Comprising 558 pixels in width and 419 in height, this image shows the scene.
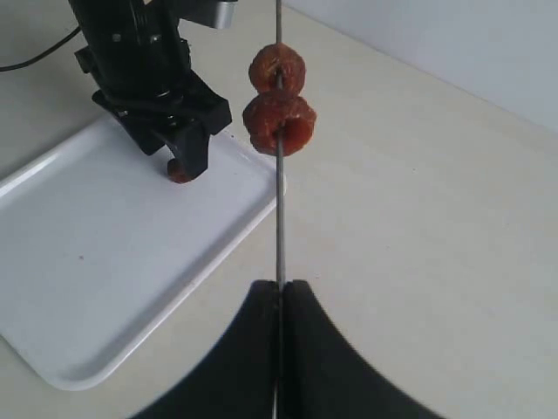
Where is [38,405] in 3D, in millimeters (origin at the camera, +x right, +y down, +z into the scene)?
(-163, 146, 296)

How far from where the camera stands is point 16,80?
459 mm

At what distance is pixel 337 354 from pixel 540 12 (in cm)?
49.6

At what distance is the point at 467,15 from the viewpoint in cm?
48.5

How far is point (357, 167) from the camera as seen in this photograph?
45.6 centimetres

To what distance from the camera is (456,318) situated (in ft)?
1.226

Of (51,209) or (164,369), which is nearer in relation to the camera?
(164,369)

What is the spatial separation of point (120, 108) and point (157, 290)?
0.147 metres

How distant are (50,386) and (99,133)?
23.3 cm

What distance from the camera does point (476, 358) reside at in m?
0.356

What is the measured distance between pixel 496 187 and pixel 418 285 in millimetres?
161

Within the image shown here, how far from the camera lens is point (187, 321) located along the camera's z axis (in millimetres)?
341

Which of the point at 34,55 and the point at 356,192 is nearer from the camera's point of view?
the point at 356,192

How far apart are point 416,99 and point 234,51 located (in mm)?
232

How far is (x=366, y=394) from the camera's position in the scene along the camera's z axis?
0.067 metres

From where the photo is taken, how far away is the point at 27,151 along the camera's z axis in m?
0.411

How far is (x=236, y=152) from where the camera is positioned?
442 millimetres

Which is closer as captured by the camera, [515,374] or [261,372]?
[261,372]

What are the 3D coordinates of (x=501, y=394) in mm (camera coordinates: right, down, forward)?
(177, 159, 343)

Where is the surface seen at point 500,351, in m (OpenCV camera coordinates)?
(0.186, 0.132, 0.362)

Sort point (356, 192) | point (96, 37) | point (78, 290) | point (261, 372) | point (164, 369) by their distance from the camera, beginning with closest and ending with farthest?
point (261, 372) → point (96, 37) → point (164, 369) → point (78, 290) → point (356, 192)

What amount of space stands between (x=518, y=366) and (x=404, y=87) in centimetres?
33.2

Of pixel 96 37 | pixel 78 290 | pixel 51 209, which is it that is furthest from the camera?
pixel 51 209
